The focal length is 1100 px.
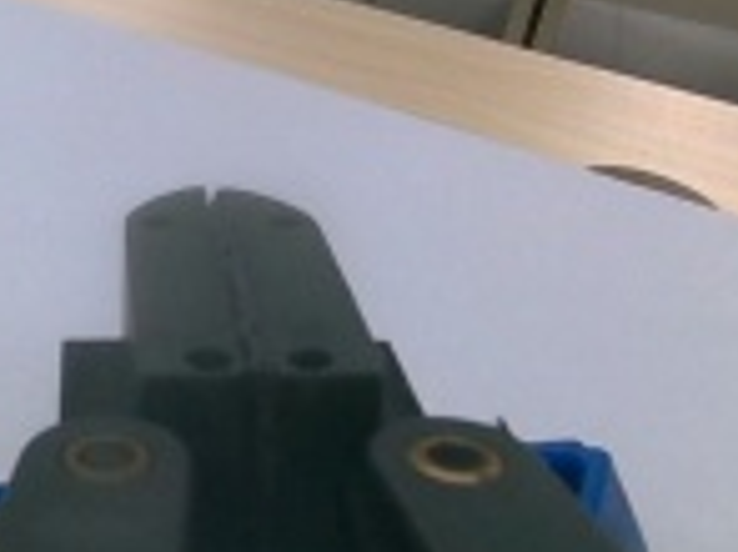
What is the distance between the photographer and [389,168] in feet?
0.96

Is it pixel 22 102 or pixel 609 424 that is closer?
pixel 609 424

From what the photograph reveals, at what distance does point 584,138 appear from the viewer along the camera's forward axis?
36.4 centimetres

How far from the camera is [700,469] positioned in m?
0.23

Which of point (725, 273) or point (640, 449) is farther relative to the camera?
point (725, 273)

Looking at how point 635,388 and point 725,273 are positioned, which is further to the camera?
point 725,273

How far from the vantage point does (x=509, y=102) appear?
1.224ft

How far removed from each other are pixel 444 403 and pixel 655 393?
45mm

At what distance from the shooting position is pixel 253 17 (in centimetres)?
39.3

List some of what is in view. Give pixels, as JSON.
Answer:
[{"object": "raised lid", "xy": [569, 499]}]

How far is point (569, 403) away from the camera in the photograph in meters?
0.24

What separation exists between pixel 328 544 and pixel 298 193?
8.00 inches

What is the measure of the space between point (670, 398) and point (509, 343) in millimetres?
33

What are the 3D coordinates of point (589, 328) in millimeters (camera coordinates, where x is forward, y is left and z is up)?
(258, -46, -11)

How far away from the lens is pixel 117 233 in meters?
0.25

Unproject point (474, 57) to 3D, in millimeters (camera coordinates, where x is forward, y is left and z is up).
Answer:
(394, -35, 76)

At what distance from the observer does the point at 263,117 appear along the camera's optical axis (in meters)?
0.30

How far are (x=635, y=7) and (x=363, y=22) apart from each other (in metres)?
1.10
